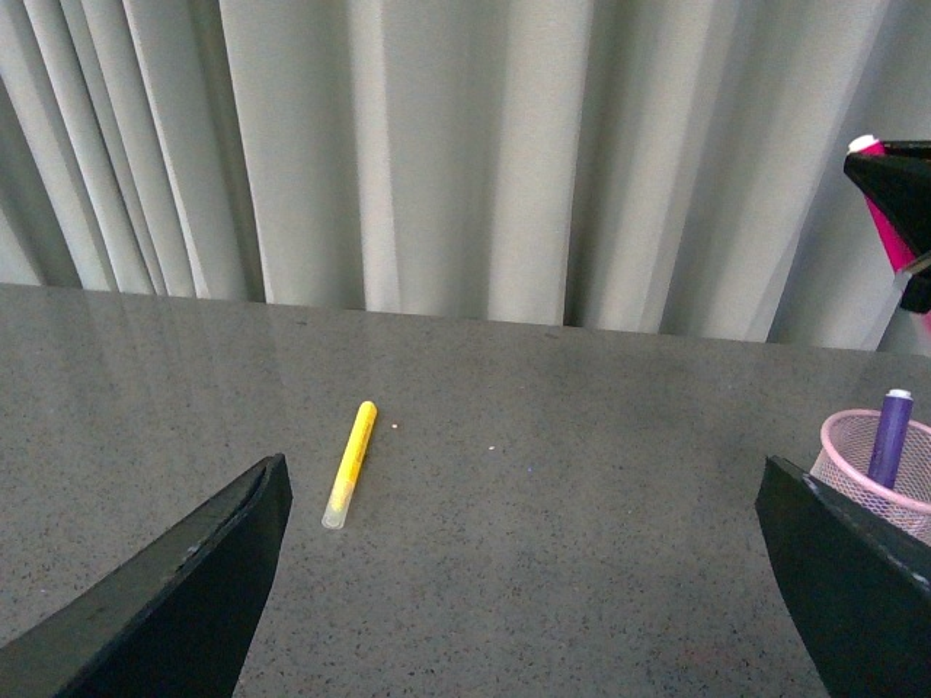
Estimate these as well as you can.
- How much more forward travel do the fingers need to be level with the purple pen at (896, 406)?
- 22.2 cm.
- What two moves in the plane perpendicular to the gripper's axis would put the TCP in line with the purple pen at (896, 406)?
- It's 26.5 cm right and 13.9 cm down.
